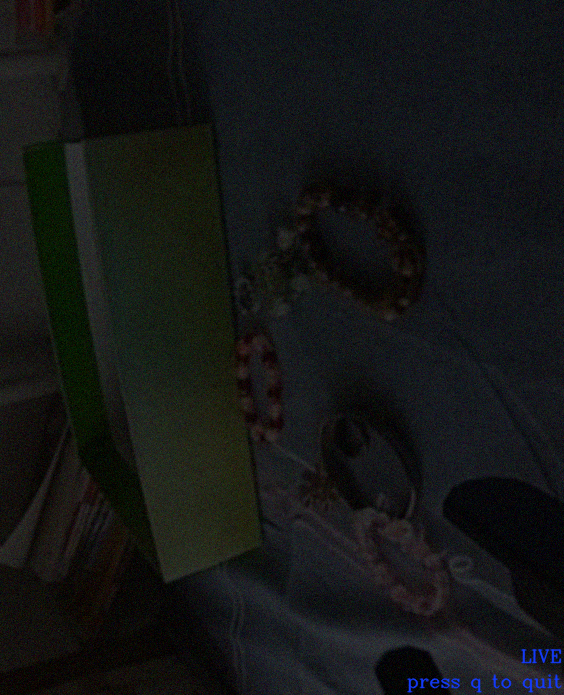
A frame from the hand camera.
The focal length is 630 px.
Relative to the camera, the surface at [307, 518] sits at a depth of 13.8in.
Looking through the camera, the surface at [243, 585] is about 17.7in away.
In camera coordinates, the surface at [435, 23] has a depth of 6.9in.
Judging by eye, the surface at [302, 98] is 9.7in from the camera.
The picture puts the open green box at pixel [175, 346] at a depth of 13.4in.
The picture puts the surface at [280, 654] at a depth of 17.8in.
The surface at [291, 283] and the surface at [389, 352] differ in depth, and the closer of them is the surface at [389, 352].
